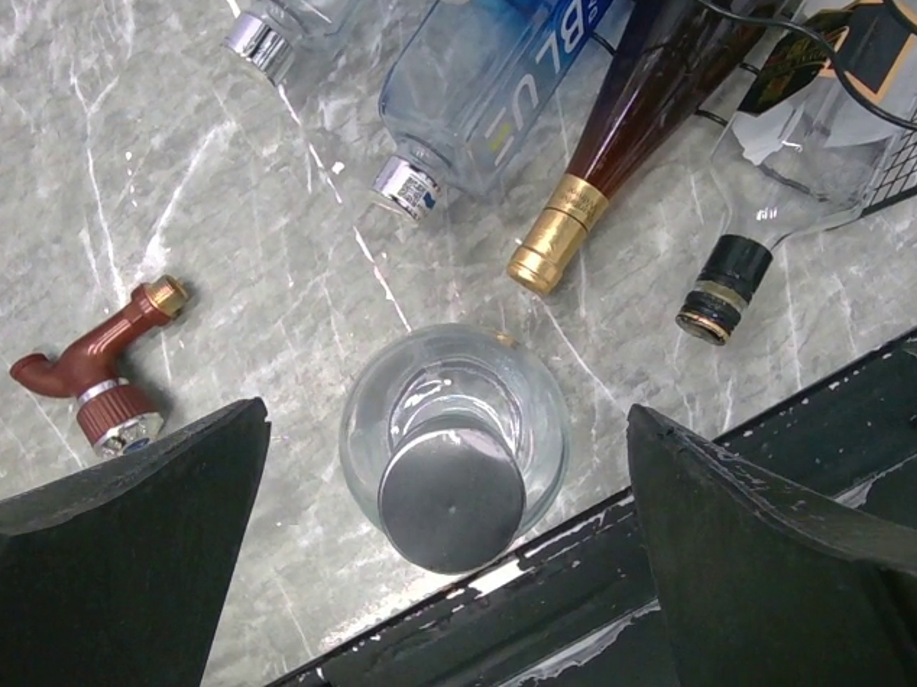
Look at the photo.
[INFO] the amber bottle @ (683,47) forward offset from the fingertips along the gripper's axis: 25 cm.
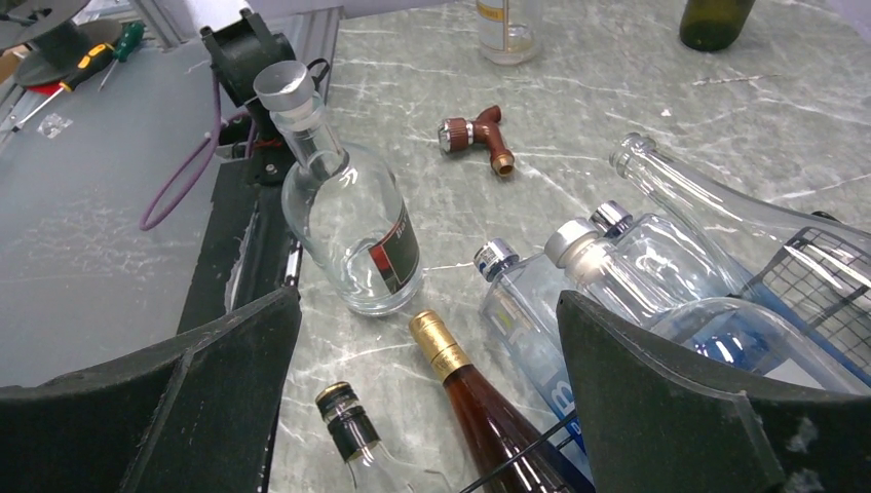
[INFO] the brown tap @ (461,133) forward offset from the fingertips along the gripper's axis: 35 cm.
